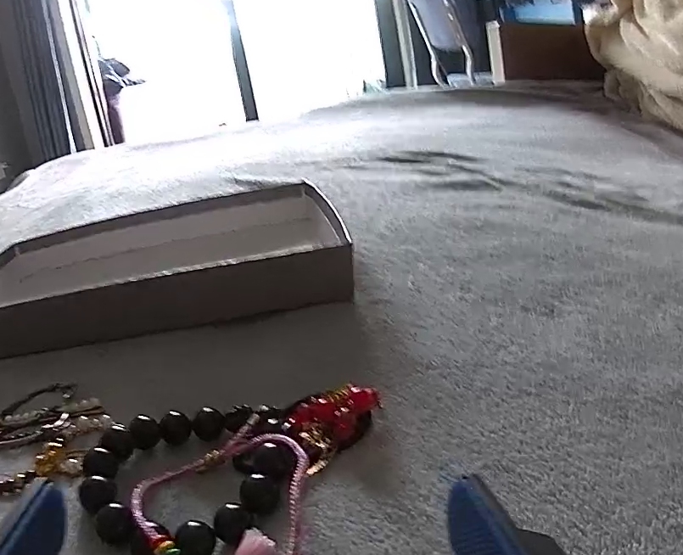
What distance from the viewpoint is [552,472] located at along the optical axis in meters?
0.17

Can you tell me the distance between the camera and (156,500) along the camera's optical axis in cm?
17.6

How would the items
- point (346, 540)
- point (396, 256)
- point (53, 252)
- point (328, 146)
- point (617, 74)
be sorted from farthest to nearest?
point (617, 74) > point (328, 146) > point (53, 252) > point (396, 256) > point (346, 540)

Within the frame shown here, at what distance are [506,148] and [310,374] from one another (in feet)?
1.92

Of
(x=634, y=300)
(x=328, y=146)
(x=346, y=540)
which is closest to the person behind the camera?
(x=346, y=540)

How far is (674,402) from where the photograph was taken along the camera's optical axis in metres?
0.20

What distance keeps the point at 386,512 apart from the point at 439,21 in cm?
160.8

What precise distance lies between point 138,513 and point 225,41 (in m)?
3.02

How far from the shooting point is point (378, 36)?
2.56 m

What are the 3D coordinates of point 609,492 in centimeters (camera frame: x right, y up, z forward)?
(10.1, -7.2, 16.0)

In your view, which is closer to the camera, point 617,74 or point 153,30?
point 617,74

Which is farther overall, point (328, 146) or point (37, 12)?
point (37, 12)

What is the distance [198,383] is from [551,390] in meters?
0.17

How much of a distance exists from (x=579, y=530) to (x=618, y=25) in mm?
1233

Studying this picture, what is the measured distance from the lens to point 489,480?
174 millimetres

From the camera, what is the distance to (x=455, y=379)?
0.778 feet

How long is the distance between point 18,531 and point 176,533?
0.09m

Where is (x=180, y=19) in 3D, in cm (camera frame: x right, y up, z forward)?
(-87.4, 155.9, 271.9)

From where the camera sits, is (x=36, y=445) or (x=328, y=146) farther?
(x=328, y=146)

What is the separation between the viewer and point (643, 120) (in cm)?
94.0

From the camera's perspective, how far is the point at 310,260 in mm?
305

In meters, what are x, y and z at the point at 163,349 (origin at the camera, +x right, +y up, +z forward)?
(-0.102, -0.040, 0.285)

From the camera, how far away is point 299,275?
1.006 ft
